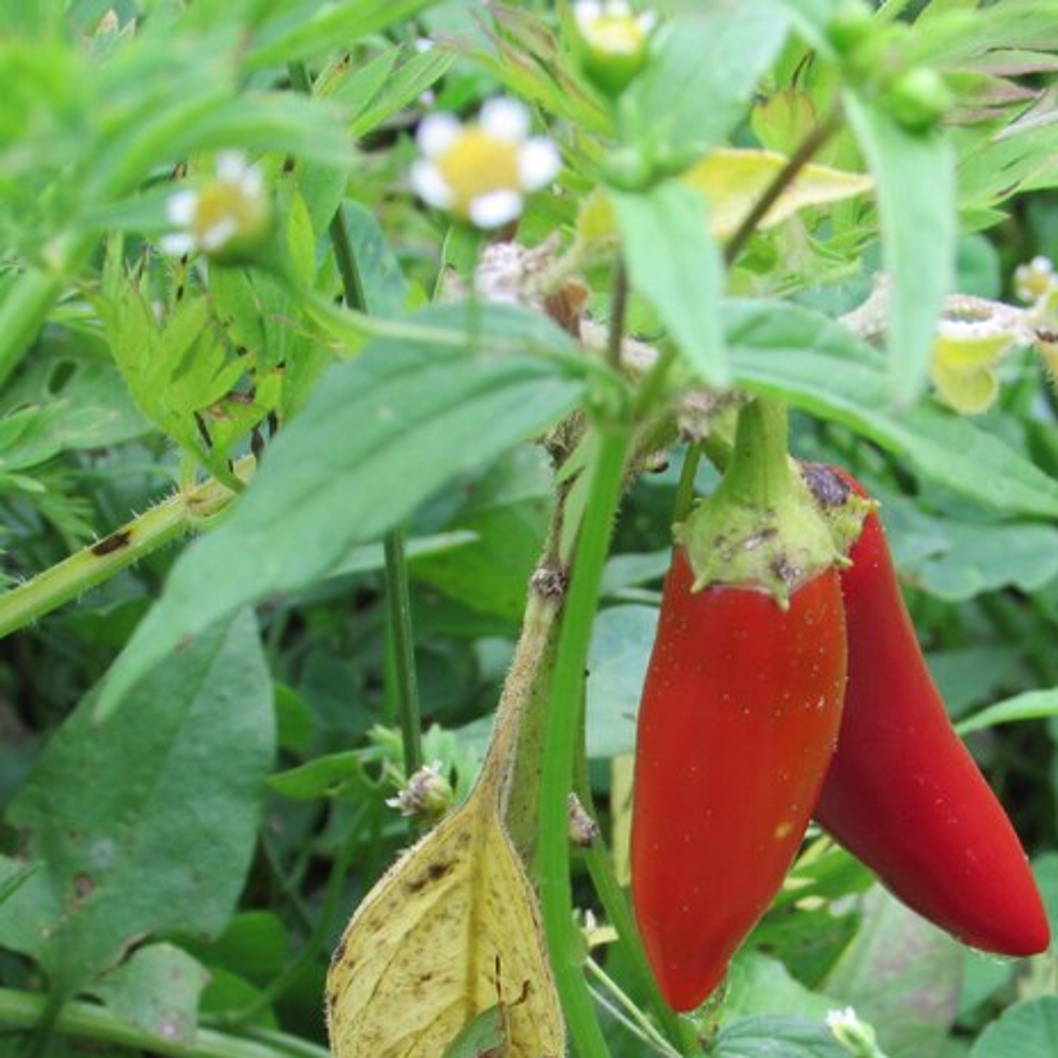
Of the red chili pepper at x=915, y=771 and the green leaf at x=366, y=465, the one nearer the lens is the green leaf.
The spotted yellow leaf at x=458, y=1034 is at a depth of 0.292 m.
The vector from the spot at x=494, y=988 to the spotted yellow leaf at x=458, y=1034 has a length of 0.005 m.
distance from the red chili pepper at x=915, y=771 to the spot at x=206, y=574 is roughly 0.096 m
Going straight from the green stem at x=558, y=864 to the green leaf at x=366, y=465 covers 0.051 m.
